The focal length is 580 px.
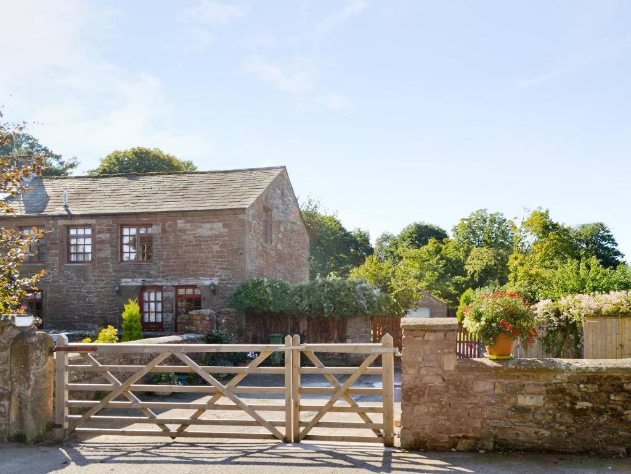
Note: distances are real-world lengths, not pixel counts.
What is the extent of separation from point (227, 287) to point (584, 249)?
3848 centimetres

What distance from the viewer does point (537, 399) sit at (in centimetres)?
727

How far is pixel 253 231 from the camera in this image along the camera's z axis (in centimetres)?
2161

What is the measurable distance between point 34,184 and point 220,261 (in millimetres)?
10400

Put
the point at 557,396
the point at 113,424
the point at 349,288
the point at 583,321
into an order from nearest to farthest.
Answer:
the point at 557,396, the point at 113,424, the point at 583,321, the point at 349,288

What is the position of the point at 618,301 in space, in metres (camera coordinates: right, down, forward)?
(6.98, 1.48, 13.38)

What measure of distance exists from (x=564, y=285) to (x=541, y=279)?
285 inches

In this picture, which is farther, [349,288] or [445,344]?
[349,288]

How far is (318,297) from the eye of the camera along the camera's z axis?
19484 millimetres

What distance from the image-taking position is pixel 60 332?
21188 mm

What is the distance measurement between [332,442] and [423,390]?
164 cm

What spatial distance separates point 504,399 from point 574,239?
47470 mm

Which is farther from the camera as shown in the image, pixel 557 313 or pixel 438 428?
pixel 557 313

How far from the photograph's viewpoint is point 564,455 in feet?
23.3

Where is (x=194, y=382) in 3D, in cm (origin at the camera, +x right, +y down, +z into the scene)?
(-299, 359, 1431)

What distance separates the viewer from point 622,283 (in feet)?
54.4

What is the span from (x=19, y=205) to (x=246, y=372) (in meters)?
19.2

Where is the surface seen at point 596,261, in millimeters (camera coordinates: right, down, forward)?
(8960, 777, 18531)

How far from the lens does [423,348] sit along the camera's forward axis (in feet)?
24.6

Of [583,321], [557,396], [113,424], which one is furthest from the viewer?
[583,321]

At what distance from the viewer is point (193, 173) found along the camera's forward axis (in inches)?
989

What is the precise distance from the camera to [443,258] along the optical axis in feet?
165

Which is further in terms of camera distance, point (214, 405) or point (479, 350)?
point (479, 350)
